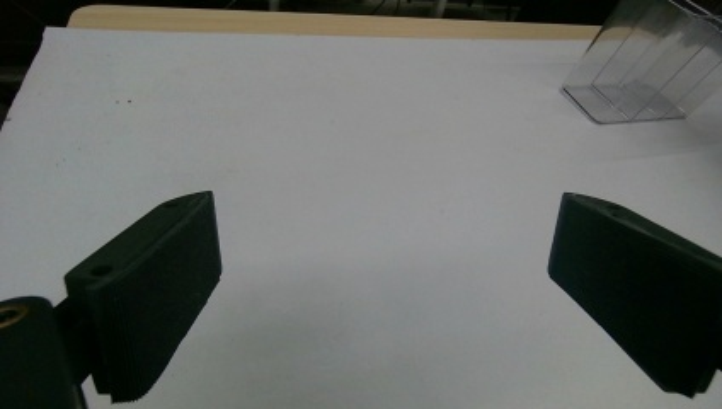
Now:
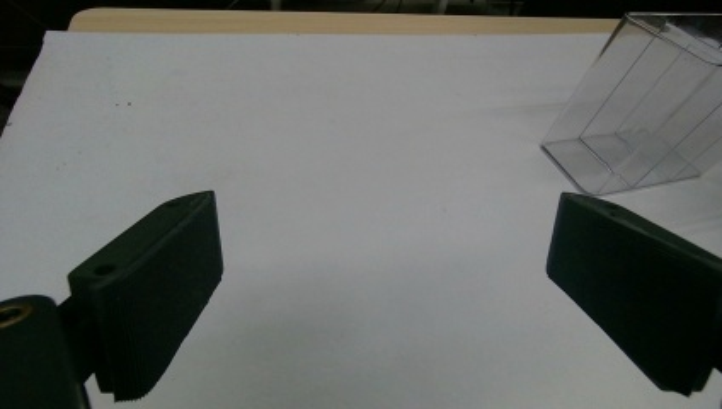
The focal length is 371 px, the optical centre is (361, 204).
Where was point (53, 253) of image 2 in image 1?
[52, 249]
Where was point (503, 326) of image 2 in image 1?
[499, 327]
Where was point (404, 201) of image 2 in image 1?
[402, 203]
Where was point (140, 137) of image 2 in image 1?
[140, 135]
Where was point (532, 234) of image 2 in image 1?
[528, 237]
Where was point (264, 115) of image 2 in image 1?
[264, 115]
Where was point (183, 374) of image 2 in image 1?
[181, 371]
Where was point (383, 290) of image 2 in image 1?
[382, 291]
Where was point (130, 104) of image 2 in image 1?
[130, 102]
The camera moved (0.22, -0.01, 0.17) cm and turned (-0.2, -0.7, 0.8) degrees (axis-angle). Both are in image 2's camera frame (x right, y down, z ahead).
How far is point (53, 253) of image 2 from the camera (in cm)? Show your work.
Same point in image 1: (52, 249)
Lens distortion: small
Corrected for the turn = (52, 249) rotated by (0.2, 0.7, -0.8) degrees = (60, 251)
Shift in x = 60 - 53 = 7 px, too small to triangulate
Depth: about 17.8 cm
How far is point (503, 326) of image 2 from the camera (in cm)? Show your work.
Same point in image 1: (499, 327)
Lens distortion: small
Corrected for the turn = (499, 327) rotated by (0.2, 0.7, -0.8) degrees = (506, 324)
Shift in x = 506 - 503 = 3 px, too small to triangulate
Depth: about 18.8 cm
